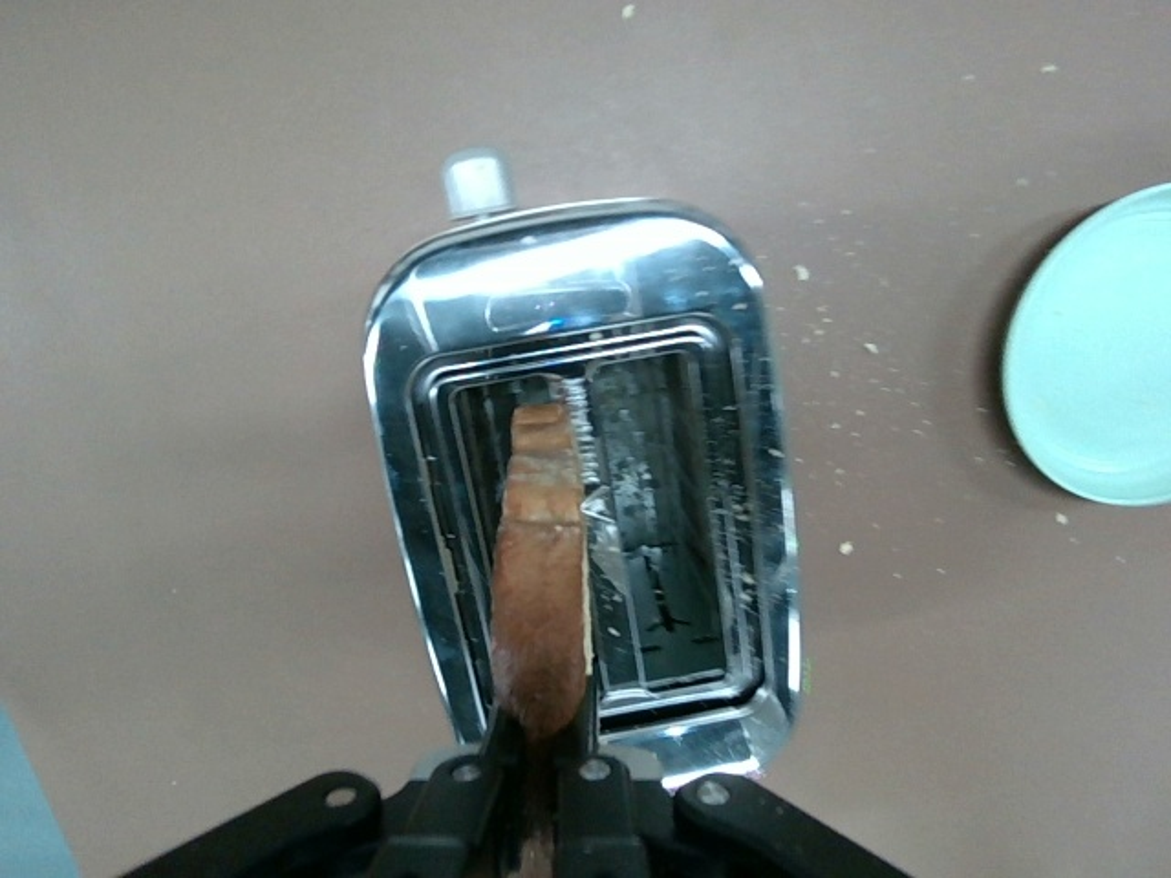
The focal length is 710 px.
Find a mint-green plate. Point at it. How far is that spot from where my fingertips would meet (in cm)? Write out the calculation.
Where the fingertips would meet: pixel (546, 714), depth ~ 16.4 cm
Mint-green plate: pixel (1087, 348), depth ~ 44.8 cm
Ahead = object depth - fingertip depth = 44.8 - 16.4 = 28.4 cm
Right of the fingertips ~ 32.7 cm
Down from the fingertips ~ -12.5 cm
Straight-line distance = sqrt(ahead**2 + right**2 + down**2) = sqrt(28.4**2 + 32.7**2 + (-12.5)**2) = 45.1 cm
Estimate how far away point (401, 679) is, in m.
0.481
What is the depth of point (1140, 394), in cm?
45.7
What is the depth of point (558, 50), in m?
0.393
